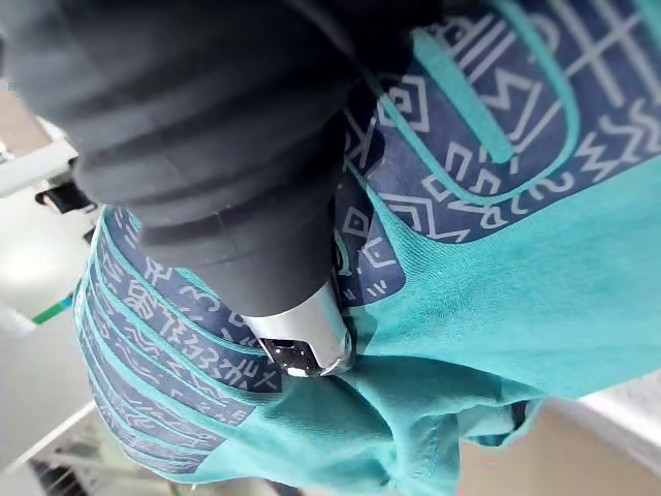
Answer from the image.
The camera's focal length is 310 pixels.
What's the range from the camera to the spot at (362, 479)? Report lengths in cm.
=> I'd say 12.4 cm.
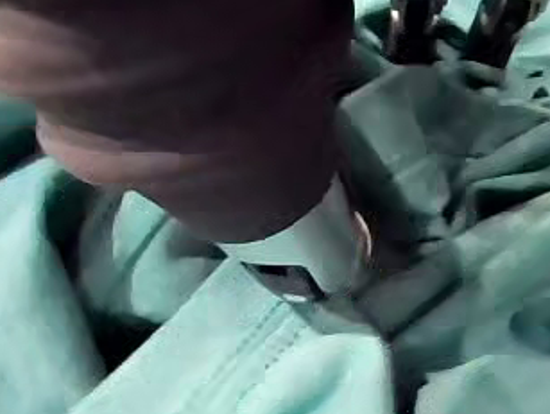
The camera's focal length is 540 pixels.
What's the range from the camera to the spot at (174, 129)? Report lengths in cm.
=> I'd say 6.6 cm.
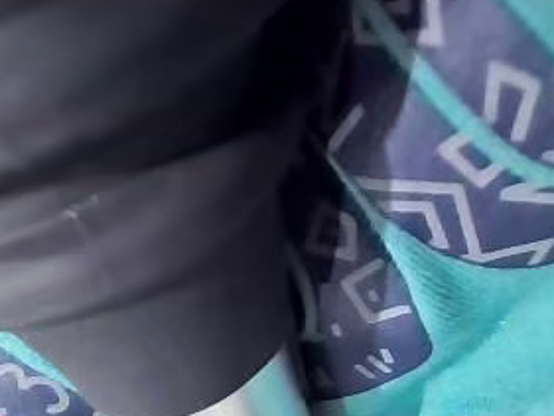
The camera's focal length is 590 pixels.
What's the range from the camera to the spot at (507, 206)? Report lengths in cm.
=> I'd say 6.8 cm.
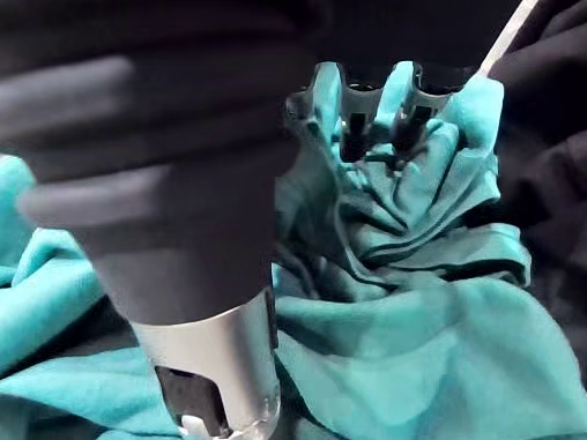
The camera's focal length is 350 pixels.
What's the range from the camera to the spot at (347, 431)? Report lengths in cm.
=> I'd say 9.4 cm.
